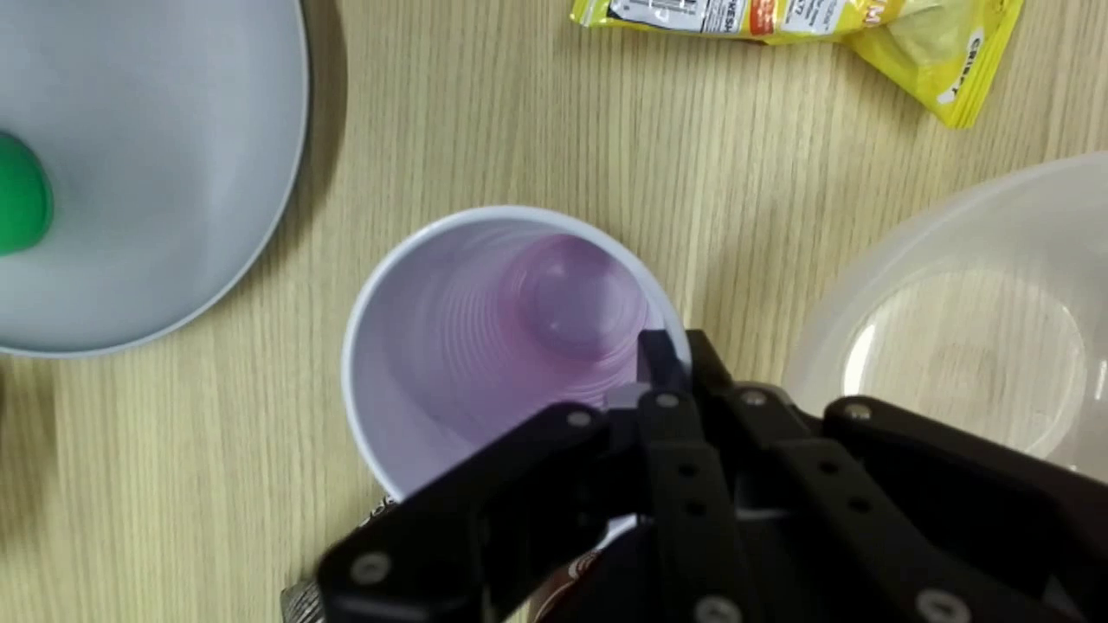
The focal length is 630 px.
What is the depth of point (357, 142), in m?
0.279
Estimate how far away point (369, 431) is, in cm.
15.7
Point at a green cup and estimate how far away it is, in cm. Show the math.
Location: (24, 184)
Edge pixels: (26, 147), (26, 248)
Apparent size = 248 − 147 = 101 px
Physical size ≈ 4.5 cm
Distance = focal length × physical size / apparent size = 630 × 4.5 / 101 = 28.1 cm
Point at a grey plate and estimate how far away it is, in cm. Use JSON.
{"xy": [156, 87], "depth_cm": 27.9}
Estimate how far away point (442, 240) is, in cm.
15.6
